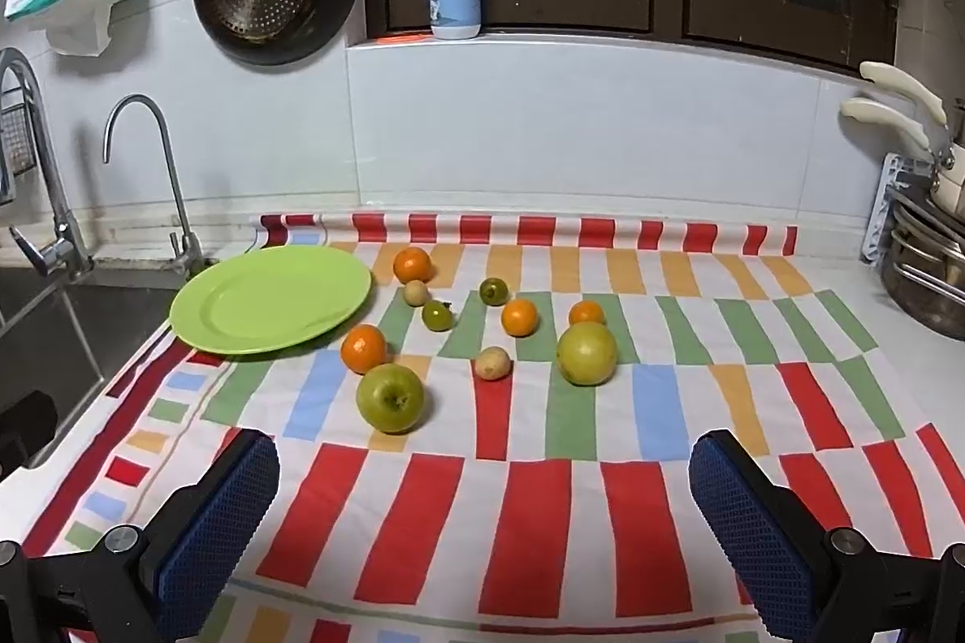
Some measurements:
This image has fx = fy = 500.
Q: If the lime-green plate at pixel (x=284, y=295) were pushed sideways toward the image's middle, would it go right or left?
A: right
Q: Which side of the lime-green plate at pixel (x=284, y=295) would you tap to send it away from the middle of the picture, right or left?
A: right
